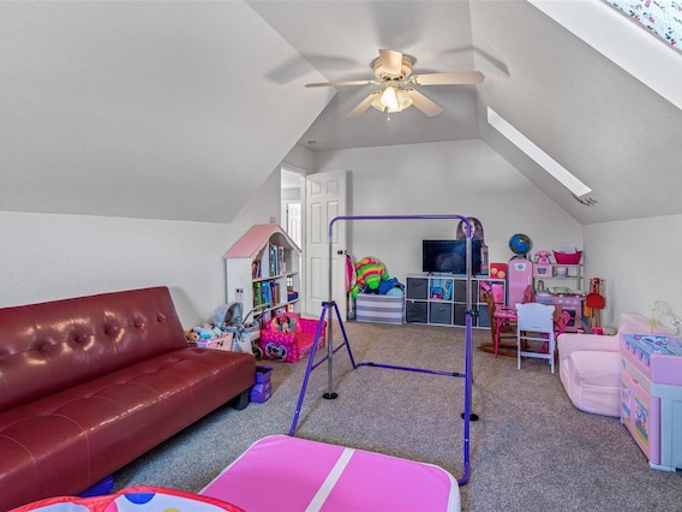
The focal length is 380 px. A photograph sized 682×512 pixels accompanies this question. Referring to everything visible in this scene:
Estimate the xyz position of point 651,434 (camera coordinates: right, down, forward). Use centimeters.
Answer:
(168, 96, 203)

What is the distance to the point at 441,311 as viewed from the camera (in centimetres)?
523

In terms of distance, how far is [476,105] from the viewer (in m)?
3.82

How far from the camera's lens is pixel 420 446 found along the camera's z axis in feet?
7.44

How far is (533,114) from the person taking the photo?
2.70m

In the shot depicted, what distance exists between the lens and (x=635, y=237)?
10.1 feet

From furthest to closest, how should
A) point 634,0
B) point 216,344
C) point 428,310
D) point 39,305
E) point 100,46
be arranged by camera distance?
point 428,310
point 216,344
point 39,305
point 100,46
point 634,0

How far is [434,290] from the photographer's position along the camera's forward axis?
5320 millimetres

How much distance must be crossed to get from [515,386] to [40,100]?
3665 millimetres

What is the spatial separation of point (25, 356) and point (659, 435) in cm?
338

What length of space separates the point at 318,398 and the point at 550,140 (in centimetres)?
268

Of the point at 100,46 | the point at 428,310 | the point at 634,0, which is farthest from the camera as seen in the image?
the point at 428,310

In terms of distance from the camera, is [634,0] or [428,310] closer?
[634,0]

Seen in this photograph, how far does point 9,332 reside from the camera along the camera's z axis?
1953 millimetres

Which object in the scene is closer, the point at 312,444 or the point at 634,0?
the point at 634,0

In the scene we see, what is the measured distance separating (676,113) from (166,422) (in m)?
2.84

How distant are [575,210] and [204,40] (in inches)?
168

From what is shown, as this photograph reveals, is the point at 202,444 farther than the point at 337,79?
No

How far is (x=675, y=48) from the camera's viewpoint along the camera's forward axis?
1407 millimetres

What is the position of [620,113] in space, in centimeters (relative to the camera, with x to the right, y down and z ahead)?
(139, -71, 187)

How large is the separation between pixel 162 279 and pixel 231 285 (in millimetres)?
785

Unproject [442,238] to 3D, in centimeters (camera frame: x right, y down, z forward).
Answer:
(149, -26, 550)

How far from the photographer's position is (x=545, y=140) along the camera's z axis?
2.97m
